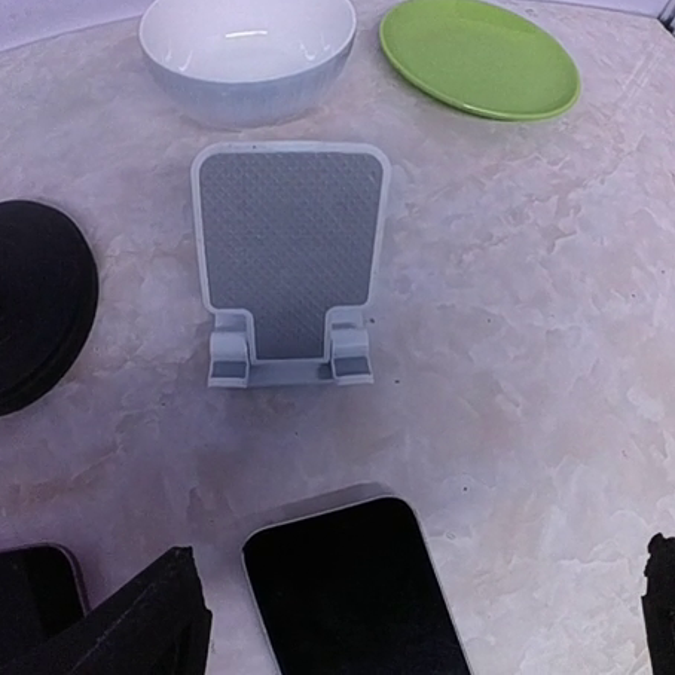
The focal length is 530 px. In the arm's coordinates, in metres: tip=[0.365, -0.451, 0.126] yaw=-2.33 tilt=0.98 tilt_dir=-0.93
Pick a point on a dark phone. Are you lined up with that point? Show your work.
Dark phone: at (345, 586)
Going straight down, the gripper lands at: (358, 580)
Gap right in the picture ≈ -0.005 m
Gap up in the picture ≈ -0.003 m
Picture right, in the arm's axes = (cos(yaw), sin(yaw)) = (cos(-2.33), sin(-2.33)) = (-0.688, -0.725)
Picture up, in the arm's axes = (-sin(yaw), cos(yaw)) = (0.725, -0.688)
Move = gap right × picture right + gap up × picture up = -0.005 × (-0.688, -0.725) + (-0.003) × (0.725, -0.688) = (0.001, 0.006) m
Goal = tip + move = (0.365, -0.451) + (0.001, 0.006) = (0.366, -0.445) m
Distance to move = √(0.001² + 0.006²) = 0.006 m
Lined up (within 0.02 m)? 0.006 < 0.02, so yes
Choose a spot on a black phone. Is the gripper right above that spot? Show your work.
Black phone: at (15, 599)
Going straight down, the gripper lands at: (358, 580)
Gap right in the picture ≈ -0.139 m
Gap up in the picture ≈ -0.027 m
Picture right, in the arm's axes = (cos(yaw), sin(yaw)) = (cos(-2.33), sin(-2.33)) = (-0.688, -0.725)
Picture up, in the arm's axes = (-sin(yaw), cos(yaw)) = (0.725, -0.688)
Move = gap right × picture right + gap up × picture up = -0.139 × (-0.688, -0.725) + (-0.027) × (0.725, -0.688) = (0.076, 0.119) m
Goal = tip + move = (0.365, -0.451) + (0.076, 0.119) = (0.441, -0.332) m
Distance to move = √(0.076² + 0.119²) = 0.141 m
Lined up (within 0.02 m)? 0.141 ≥ 0.02, so no
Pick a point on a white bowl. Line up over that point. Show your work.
White bowl: at (246, 46)
Going straight down, the gripper lands at: (358, 580)
Gap right in the picture ≈ -0.085 m
Gap up in the picture ≈ 0.276 m
Picture right, in the arm's axes = (cos(yaw), sin(yaw)) = (cos(-2.33), sin(-2.33)) = (-0.688, -0.725)
Picture up, in the arm's axes = (-sin(yaw), cos(yaw)) = (0.725, -0.688)
Move = gap right × picture right + gap up × picture up = -0.085 × (-0.688, -0.725) + 0.276 × (0.725, -0.688) = (0.259, -0.128) m
Goal = tip + move = (0.365, -0.451) + (0.259, -0.128) = (0.624, -0.579) m
Distance to move = √(0.259² + (-0.128)²) = 0.289 m
Lined up to begin with (within 0.02 m)? 0.289 ≥ 0.02, so no
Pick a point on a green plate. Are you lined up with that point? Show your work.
Green plate: at (467, 51)
Going straight down, the gripper lands at: (358, 580)
Gap right in the picture ≈ 0.063 m
Gap up in the picture ≈ 0.340 m
Picture right, in the arm's axes = (cos(yaw), sin(yaw)) = (cos(-2.33), sin(-2.33)) = (-0.688, -0.725)
Picture up, in the arm's axes = (-sin(yaw), cos(yaw)) = (0.725, -0.688)
Move = gap right × picture right + gap up × picture up = 0.063 × (-0.688, -0.725) + 0.340 × (0.725, -0.688) = (0.203, -0.280) m
Goal = tip + move = (0.365, -0.451) + (0.203, -0.280) = (0.568, -0.731) m
Distance to move = √(0.203² + (-0.280)²) = 0.346 m
Lined up (within 0.02 m)? 0.346 ≥ 0.02, so no
